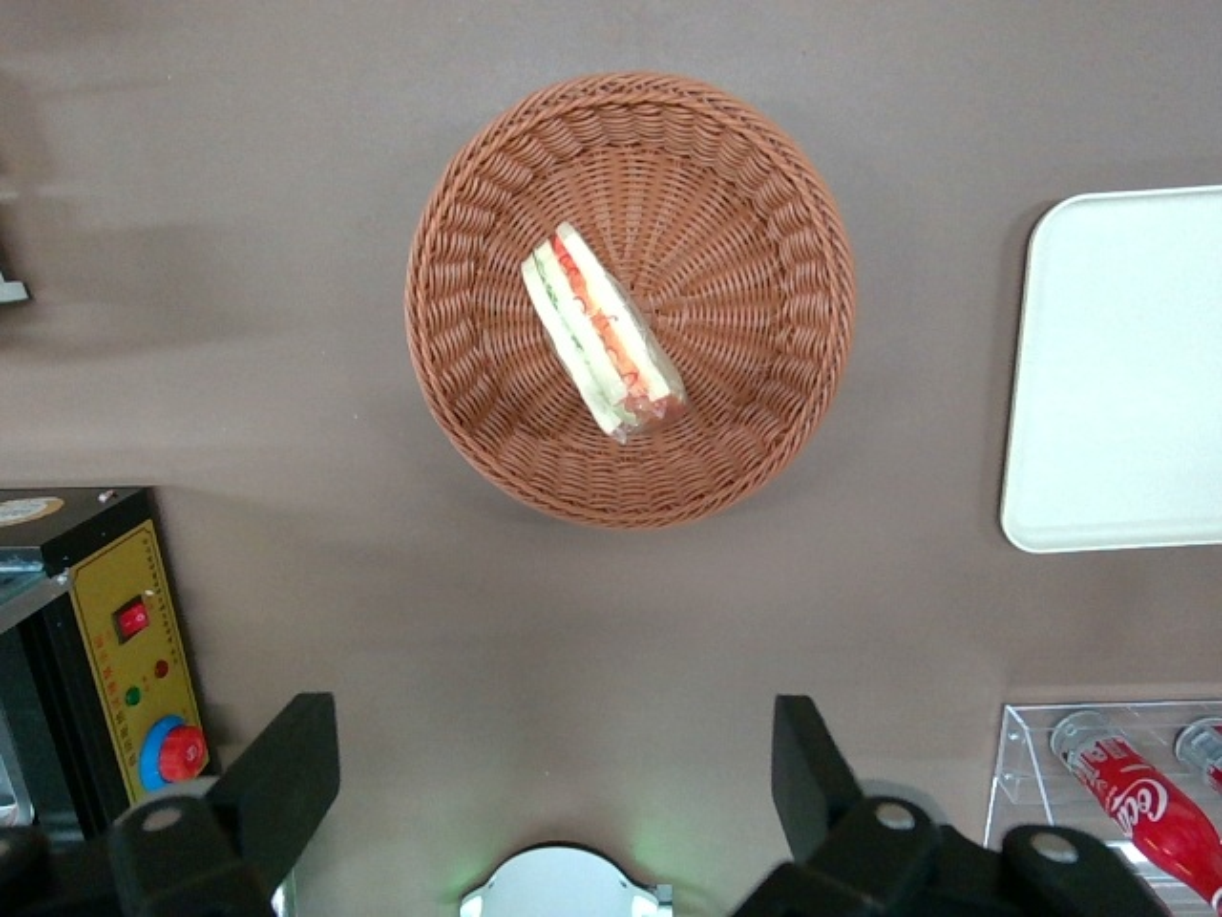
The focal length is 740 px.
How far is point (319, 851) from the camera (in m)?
0.698
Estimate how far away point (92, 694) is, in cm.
51.8
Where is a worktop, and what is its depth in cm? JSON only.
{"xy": [287, 190], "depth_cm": 51.2}
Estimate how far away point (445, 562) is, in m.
0.600
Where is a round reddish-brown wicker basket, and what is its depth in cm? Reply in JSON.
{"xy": [764, 411], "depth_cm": 52.8}
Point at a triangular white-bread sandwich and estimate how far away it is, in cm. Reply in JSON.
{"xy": [604, 335], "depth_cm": 44.7}
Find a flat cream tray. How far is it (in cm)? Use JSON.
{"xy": [1127, 363], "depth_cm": 54.0}
